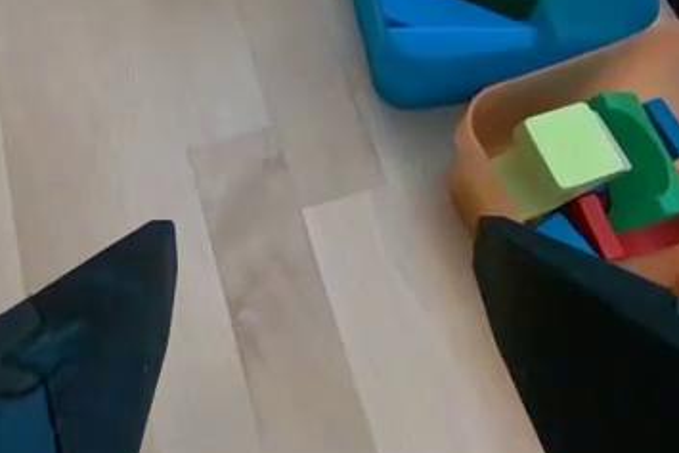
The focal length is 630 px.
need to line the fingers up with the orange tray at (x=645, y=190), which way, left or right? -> For the orange tray at (x=645, y=190), it's right.
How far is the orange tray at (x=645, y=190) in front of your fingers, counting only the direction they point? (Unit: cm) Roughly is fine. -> About 15 cm, forward only.
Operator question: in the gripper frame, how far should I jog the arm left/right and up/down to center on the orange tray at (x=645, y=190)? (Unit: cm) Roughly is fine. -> Move 16 cm right and 6 cm down.
